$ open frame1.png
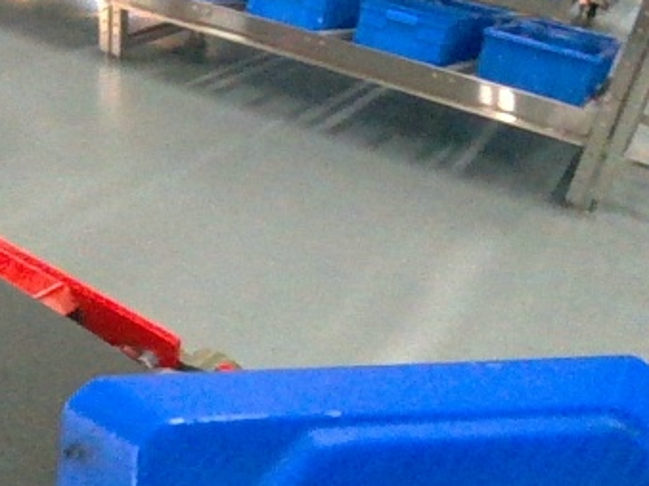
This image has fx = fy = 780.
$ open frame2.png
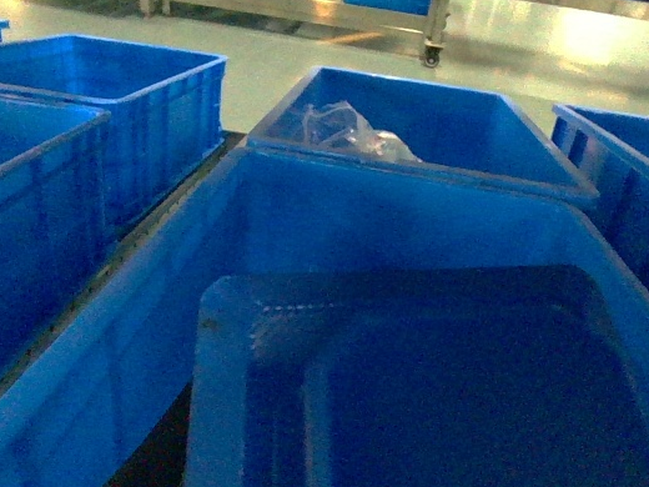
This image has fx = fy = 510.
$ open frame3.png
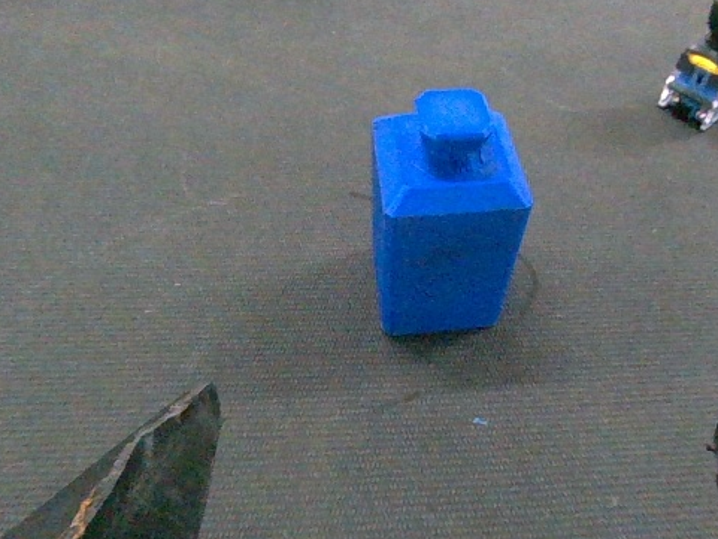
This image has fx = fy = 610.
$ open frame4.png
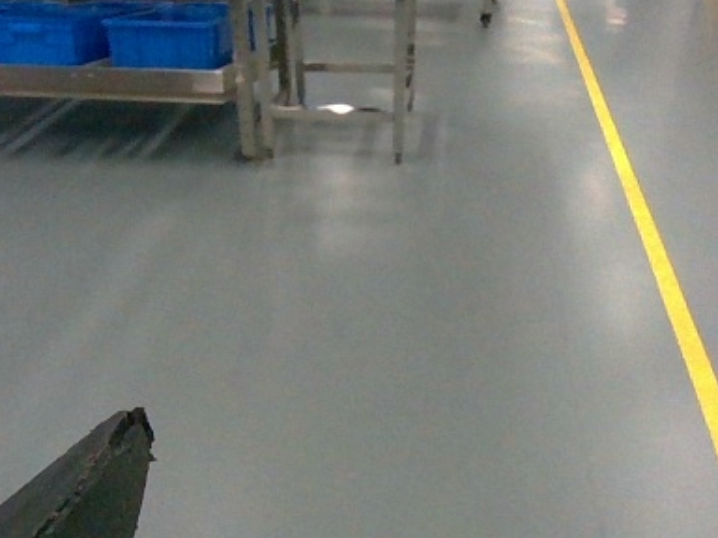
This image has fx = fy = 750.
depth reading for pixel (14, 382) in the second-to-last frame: 22.5 cm
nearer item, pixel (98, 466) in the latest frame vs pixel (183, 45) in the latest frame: Pixel (98, 466) in the latest frame
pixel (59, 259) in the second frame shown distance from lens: 47.0 cm
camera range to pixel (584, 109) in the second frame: 86.6 cm
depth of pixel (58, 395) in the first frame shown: 45.2 cm
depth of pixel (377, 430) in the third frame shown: 20.9 cm
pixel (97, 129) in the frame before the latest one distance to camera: 31.7 cm
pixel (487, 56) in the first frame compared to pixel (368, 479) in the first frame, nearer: Pixel (368, 479) in the first frame
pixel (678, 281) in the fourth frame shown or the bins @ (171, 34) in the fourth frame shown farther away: The bins @ (171, 34) in the fourth frame shown
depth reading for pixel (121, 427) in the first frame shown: 6.9 cm
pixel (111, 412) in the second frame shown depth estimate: 25.9 cm
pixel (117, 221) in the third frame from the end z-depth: 60.7 cm
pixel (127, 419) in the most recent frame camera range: 9.5 cm
